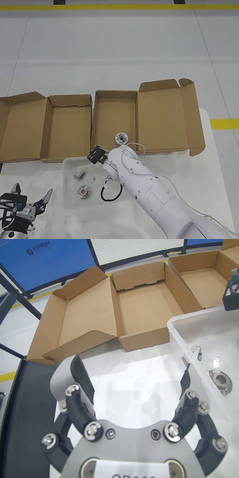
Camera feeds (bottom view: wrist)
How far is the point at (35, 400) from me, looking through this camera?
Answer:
Depth: 43.9cm.
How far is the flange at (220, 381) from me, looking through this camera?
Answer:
Depth: 19.9cm.
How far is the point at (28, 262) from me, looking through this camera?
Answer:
Depth: 91.6cm.
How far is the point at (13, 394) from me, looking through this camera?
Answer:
Depth: 49.0cm.
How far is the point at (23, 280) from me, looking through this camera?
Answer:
Depth: 104.8cm.
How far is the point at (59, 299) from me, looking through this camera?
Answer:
Depth: 41.5cm.
